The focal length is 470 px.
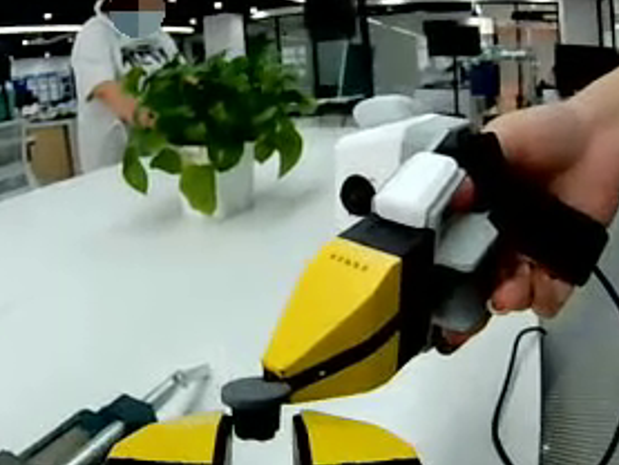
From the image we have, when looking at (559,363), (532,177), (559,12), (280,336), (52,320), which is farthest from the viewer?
(559,12)

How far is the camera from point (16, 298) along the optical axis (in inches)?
20.18

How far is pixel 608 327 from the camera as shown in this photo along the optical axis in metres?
0.30

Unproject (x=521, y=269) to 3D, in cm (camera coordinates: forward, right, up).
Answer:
(19.6, 9.5, -1.7)

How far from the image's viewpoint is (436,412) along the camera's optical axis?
0.32 metres

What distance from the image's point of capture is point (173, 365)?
39.2cm

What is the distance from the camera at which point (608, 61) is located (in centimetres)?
281.0

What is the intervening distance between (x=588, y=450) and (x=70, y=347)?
44.6 cm

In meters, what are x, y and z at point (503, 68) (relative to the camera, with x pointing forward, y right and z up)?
(5.002, 2.326, 1.877)

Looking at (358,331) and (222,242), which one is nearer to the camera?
(358,331)

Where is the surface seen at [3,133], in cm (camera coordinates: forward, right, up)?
(257.7, -198.4, 64.3)

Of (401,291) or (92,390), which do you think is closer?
(401,291)

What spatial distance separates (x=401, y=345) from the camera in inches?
5.90

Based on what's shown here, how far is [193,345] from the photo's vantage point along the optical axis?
16.65 inches

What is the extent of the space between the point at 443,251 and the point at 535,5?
645.6 cm

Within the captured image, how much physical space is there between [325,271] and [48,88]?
598.7cm

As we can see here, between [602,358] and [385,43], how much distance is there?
5.85 meters

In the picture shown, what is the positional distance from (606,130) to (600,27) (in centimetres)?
646.5

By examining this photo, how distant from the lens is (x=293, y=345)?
12.0 centimetres

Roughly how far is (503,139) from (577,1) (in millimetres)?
6534

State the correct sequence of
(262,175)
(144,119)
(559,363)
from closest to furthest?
(559,363) < (144,119) < (262,175)

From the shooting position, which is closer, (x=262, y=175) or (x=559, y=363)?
(x=559, y=363)

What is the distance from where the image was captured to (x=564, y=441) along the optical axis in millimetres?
271
